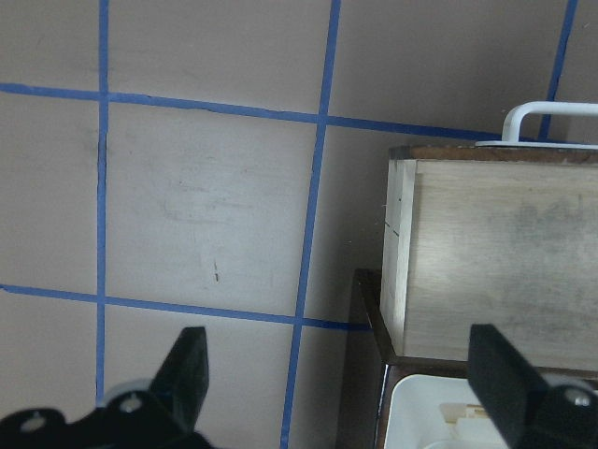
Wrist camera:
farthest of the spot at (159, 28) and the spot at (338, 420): the spot at (338, 420)
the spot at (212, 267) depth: 512mm
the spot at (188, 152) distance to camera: 484mm
